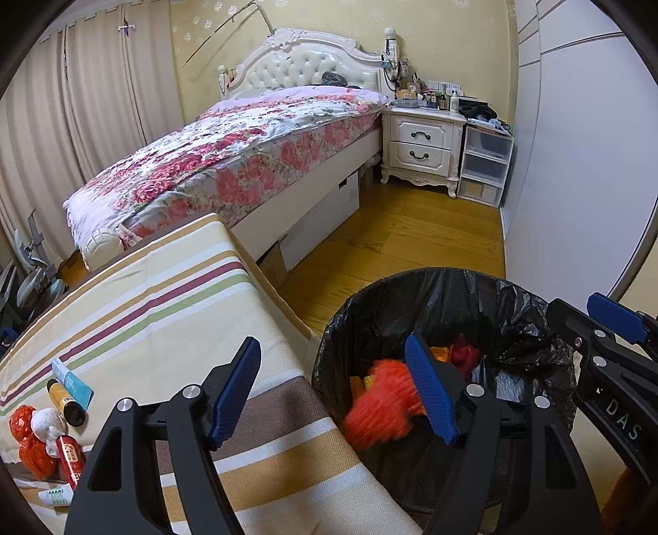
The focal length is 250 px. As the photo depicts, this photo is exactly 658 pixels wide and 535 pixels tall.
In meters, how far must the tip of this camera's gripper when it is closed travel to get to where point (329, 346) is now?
0.106

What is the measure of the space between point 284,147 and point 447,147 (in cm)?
107.8

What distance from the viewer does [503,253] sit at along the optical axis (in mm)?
1091

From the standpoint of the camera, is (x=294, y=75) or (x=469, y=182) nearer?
(x=469, y=182)

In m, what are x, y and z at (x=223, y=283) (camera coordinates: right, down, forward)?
(-0.091, 0.006, 0.197)

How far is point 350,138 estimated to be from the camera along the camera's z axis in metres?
1.117

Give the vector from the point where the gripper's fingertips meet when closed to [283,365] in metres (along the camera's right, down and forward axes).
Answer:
(-0.029, 0.018, 0.012)

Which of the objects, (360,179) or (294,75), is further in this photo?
(294,75)

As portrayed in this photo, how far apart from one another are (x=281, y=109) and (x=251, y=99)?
31.57 inches

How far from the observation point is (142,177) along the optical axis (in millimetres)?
488

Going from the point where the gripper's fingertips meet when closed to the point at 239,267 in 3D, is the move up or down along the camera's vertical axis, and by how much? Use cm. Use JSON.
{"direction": "up", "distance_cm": 4.3}

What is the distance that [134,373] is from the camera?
0.138 metres

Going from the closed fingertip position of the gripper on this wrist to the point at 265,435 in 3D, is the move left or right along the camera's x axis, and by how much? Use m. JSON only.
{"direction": "left", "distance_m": 0.036}

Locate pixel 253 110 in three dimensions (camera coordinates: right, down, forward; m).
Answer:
(-0.520, -1.092, 1.342)

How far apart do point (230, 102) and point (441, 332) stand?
2388mm

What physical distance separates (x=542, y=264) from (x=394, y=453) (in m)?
0.722

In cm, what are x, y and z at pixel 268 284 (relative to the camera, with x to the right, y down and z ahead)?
(-10.1, 1.2, 39.0)

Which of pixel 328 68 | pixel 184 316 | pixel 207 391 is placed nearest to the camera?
pixel 207 391

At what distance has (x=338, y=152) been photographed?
3.542ft

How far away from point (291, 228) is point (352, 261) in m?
0.314

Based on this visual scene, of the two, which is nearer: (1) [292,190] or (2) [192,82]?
(1) [292,190]

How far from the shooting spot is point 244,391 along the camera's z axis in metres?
0.087

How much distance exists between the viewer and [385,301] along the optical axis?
288 millimetres

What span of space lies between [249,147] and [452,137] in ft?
4.023

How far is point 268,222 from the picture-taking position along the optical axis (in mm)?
824

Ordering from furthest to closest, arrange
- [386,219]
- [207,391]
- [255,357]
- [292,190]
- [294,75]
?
[294,75] → [386,219] → [292,190] → [255,357] → [207,391]

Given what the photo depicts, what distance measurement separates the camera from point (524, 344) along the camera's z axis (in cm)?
22.1
